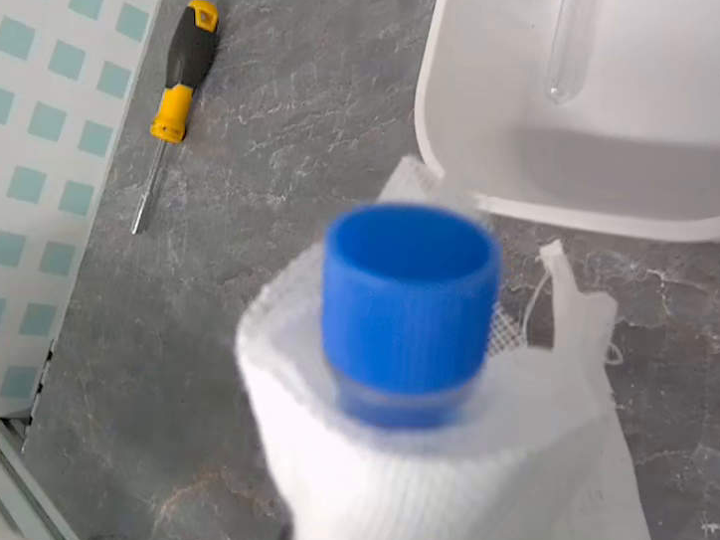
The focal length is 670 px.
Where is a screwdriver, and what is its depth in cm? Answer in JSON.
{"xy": [196, 35], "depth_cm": 52.7}
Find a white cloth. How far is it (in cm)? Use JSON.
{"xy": [481, 503], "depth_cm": 7.1}
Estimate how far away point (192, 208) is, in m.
0.514
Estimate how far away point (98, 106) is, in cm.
68.9
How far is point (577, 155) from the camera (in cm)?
30.7
